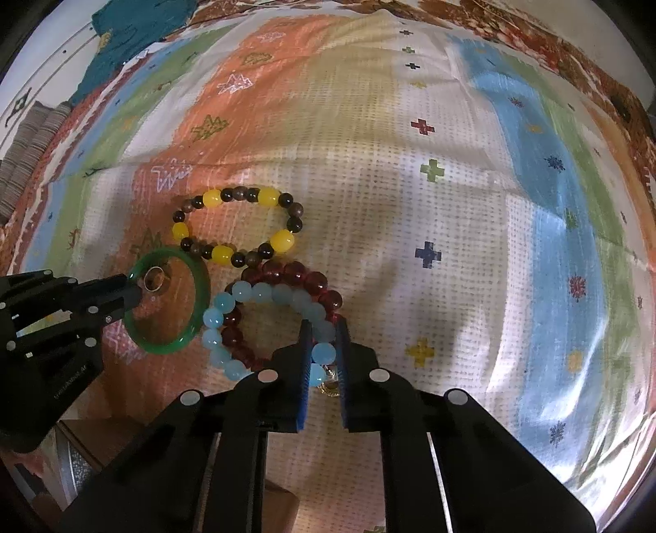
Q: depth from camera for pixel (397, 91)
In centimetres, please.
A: 18.2 centimetres
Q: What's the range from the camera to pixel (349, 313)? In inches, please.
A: 5.3 inches
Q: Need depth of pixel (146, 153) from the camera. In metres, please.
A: 0.181 metres
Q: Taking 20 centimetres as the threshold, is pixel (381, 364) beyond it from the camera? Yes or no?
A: no
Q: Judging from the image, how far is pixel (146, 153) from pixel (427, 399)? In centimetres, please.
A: 28.5 centimetres
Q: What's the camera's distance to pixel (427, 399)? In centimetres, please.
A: 7.1 centimetres
